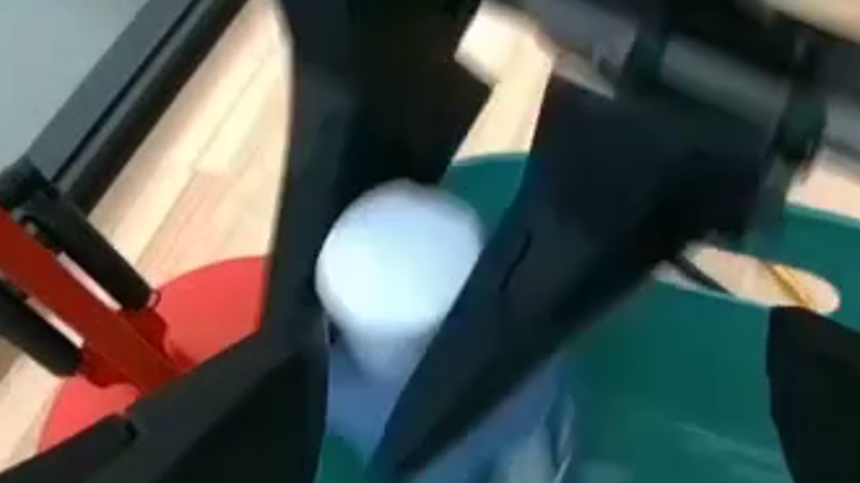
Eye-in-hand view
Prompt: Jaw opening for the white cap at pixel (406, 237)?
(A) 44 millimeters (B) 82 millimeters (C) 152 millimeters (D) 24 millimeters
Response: D

